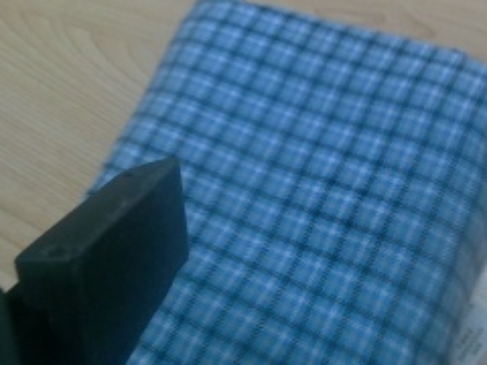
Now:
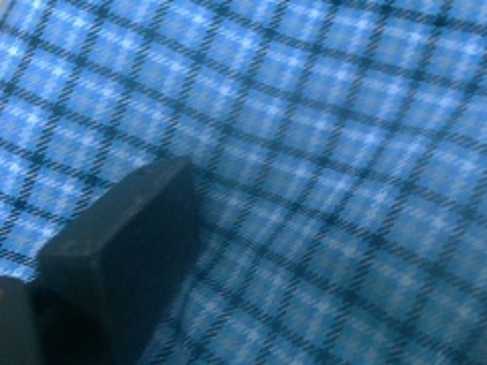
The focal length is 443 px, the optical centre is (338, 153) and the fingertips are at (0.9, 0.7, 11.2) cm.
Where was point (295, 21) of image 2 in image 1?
[304, 127]
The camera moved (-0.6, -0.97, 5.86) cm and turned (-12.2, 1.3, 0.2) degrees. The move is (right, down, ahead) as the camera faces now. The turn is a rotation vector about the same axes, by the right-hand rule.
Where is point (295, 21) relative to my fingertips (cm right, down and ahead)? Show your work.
Match in image 1: (304, 127)
Lens distortion: small
Corrected for the turn = (304, 127) rotated by (12.2, -1.3, -0.2) degrees = (292, 30)
Shift in y = 30 - 21 = 9 px, too small to triangulate
Depth by eye ≈ 11.9 cm
Right of the camera = (x - centre x) * depth / focal length = (295 - 338) * 11.9 / 443 = -1.2 cm
Down from the camera = (y - centre y) * depth / focal length = (21 - 153) * 11.9 / 443 = -3.5 cm
From the fingertips = (right, down, depth) - fingertips = (-1.2, -3.5, 11.9) - (0.9, 0.7, 11.2) = (-2.1, -4.2, 0.7) cm
Would closing now pinch that exact spot? no
